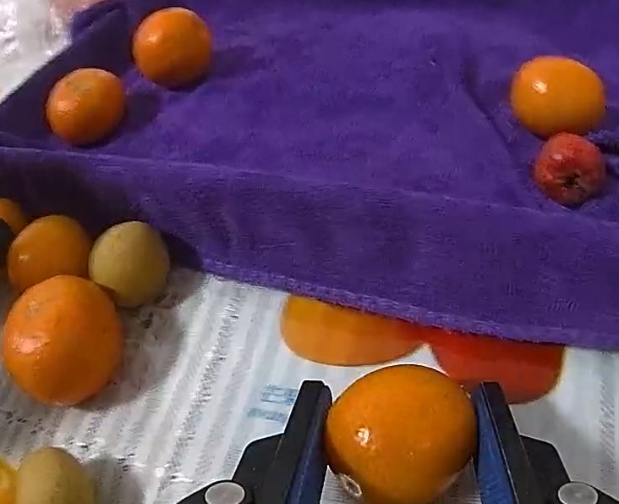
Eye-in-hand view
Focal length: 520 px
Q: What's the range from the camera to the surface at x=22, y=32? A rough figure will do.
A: around 37 cm
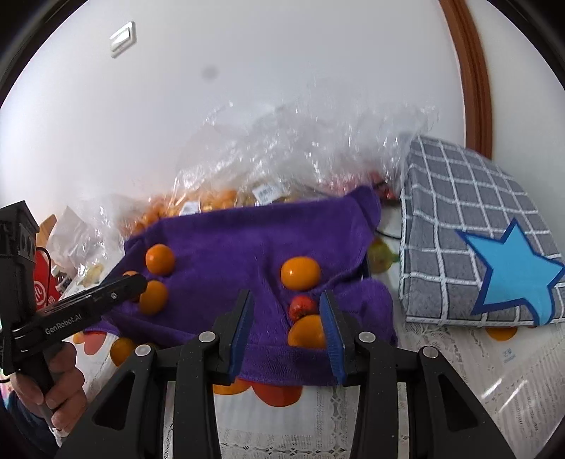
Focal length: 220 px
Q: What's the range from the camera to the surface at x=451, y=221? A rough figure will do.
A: around 20 cm
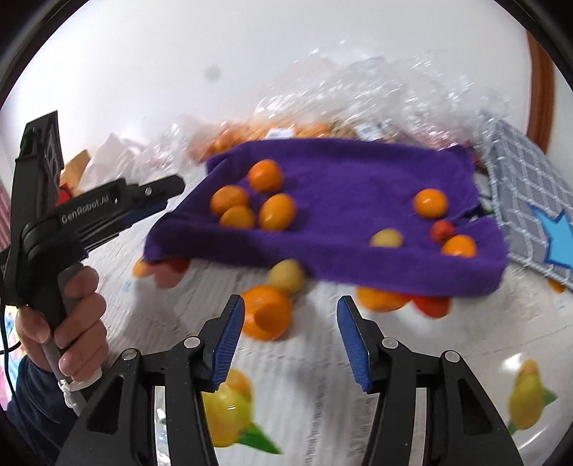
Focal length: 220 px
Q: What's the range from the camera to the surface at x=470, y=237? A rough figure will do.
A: around 16 cm
